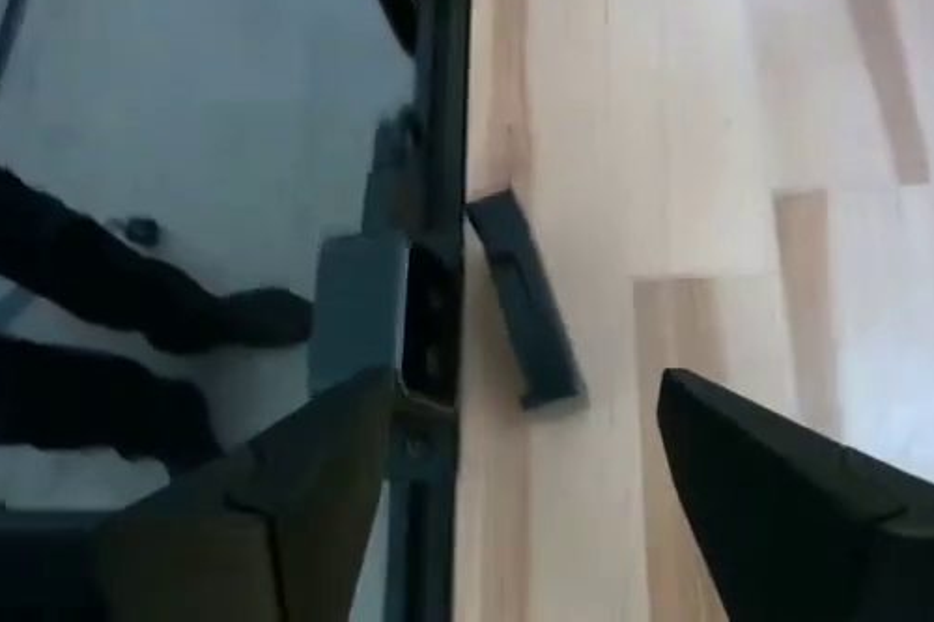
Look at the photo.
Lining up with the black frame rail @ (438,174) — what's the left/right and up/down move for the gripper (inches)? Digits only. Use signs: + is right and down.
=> -0.9, -0.7
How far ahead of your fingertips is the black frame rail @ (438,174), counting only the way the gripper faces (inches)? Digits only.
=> 4.7
